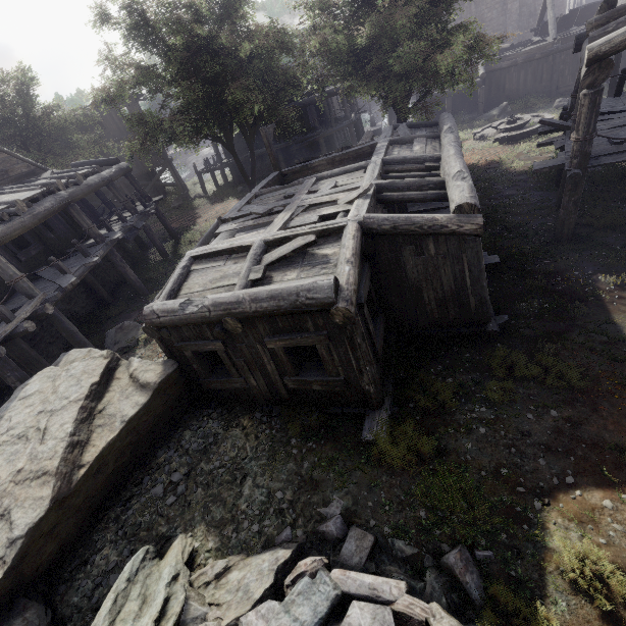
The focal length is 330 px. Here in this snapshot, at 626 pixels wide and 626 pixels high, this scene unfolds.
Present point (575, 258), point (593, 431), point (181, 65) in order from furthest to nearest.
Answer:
point (181, 65), point (575, 258), point (593, 431)

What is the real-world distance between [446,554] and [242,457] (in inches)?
160

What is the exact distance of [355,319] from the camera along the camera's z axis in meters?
5.71

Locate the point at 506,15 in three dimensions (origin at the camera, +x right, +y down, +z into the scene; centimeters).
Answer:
(2540, -3915, 4308)

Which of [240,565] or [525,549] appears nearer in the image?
[525,549]

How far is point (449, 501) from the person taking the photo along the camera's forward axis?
5.16 metres

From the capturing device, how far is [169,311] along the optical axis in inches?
267

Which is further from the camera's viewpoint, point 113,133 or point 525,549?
point 113,133

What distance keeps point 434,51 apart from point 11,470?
1667 centimetres

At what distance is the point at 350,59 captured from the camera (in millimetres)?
14458

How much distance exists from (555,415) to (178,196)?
33.1m

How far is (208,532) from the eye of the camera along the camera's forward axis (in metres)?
5.80

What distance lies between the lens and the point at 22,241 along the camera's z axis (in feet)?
41.9

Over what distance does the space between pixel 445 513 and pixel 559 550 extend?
1408 mm

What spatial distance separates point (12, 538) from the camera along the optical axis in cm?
482

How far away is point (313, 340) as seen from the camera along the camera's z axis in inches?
237

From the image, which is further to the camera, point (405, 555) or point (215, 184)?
point (215, 184)

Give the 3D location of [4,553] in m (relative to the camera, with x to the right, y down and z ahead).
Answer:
(-4.54, 3.53, 4.76)

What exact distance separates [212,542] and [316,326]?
4146 mm

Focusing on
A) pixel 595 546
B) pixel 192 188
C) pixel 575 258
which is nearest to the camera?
pixel 595 546

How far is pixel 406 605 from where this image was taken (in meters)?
3.95

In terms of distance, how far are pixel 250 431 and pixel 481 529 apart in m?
4.66

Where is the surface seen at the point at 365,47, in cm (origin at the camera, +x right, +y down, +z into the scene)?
(217, -1104, 1351)
